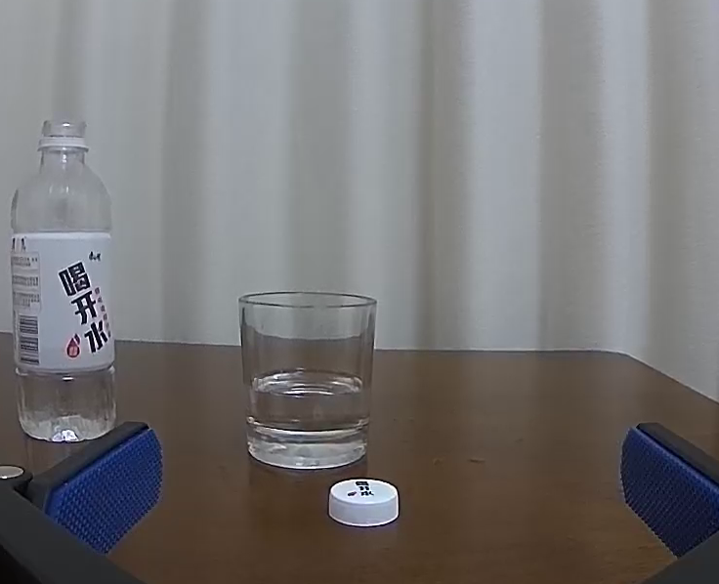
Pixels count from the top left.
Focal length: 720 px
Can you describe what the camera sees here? A clear glass with some water in it stands on a brown table, with a white bottle cap in front of it and an open plastic bottle to the left. Two blue textured gripper pads reach in from the lower corners. Pale curtains hang in the background.
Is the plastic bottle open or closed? The bottle is open, with its cap off.
What's the distance to the spot at pixel (576,431) from the camera position, in centimetres? No need to be exact. Just the number. 42
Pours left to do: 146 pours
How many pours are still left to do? There are 146 pours left to do.
Distance from the white cap at (364,501) to the spot at pixel (625,101), in centimetres? No need to be exact. Just the number. 56
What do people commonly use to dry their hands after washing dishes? A kitchen towel
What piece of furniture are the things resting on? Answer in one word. Table
